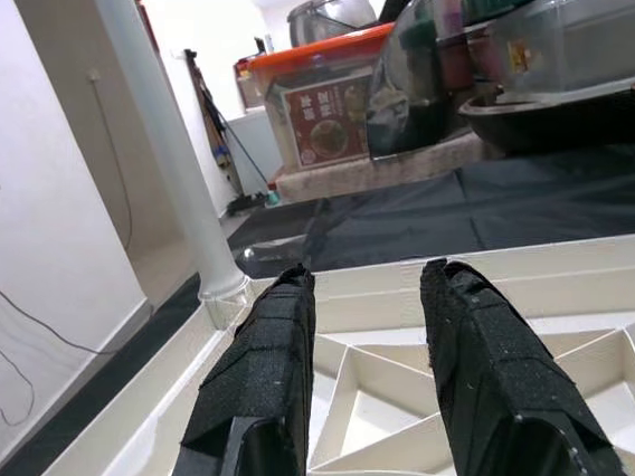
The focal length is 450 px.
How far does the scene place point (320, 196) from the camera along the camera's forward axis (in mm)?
1170

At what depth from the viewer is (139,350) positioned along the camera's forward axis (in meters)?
0.482

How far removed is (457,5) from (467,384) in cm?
122.3

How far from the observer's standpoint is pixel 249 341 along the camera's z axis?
7.6 cm

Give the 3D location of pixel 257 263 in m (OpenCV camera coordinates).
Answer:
(-0.080, 0.034, 0.631)

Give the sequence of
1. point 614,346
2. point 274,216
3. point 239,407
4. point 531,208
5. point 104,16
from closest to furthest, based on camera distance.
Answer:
point 239,407, point 614,346, point 104,16, point 531,208, point 274,216

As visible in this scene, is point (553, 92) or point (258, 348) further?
point (553, 92)

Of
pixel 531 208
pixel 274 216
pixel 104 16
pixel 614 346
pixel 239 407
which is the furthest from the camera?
pixel 274 216

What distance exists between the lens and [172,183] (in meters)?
0.442

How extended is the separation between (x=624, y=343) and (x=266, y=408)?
0.894 feet

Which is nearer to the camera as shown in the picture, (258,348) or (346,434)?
(258,348)

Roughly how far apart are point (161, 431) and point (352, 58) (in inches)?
38.03

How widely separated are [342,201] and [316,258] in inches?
10.00

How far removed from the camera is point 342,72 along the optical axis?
1.095 meters

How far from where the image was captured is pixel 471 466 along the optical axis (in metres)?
0.074

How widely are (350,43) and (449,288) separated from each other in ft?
3.573

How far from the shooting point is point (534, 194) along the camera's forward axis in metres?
0.623

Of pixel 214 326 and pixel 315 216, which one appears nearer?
pixel 214 326

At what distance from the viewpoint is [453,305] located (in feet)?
0.278

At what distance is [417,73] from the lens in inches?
43.54

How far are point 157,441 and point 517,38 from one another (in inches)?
32.92

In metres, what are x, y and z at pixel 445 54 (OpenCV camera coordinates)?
(0.317, -0.454, 1.123)

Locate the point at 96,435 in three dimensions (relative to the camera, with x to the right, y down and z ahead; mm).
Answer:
(-151, 135, 322)
